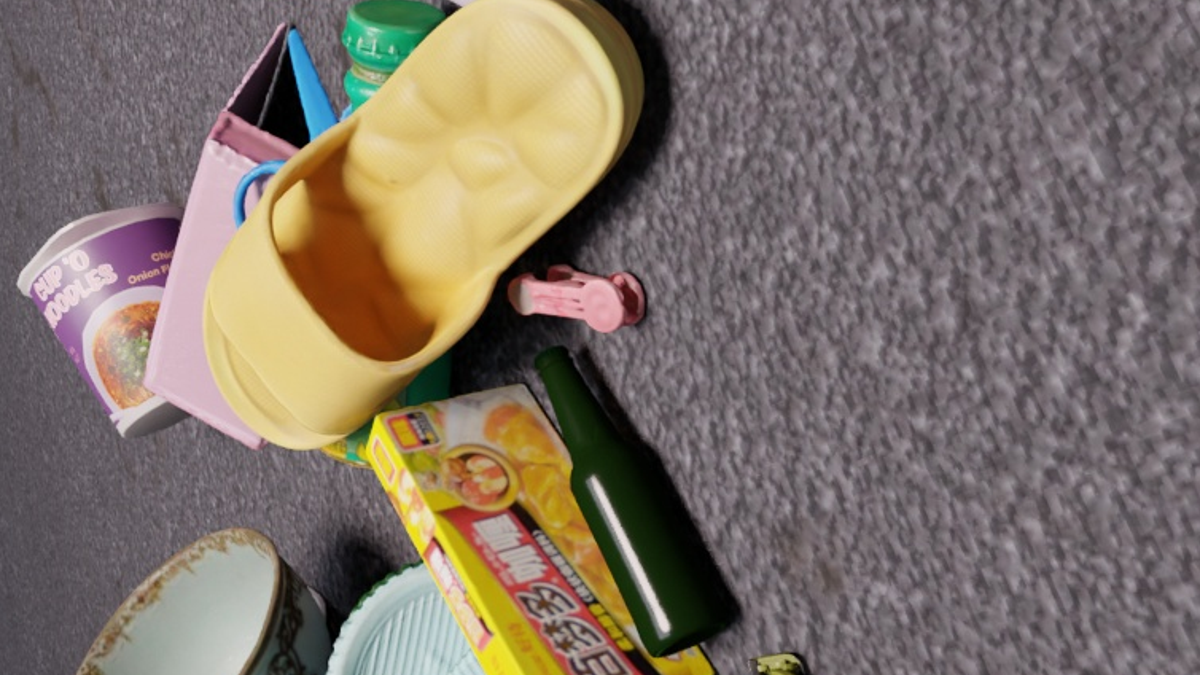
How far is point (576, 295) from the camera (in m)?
0.551
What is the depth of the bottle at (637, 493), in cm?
55.4
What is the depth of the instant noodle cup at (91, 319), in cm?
96.2
